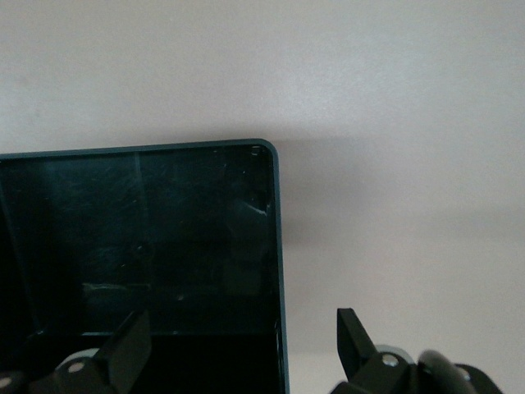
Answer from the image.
Reaching the box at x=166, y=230 means the fingers travel ninety-four millimetres to the left, four millimetres up and one hundred eighty-four millimetres forward.
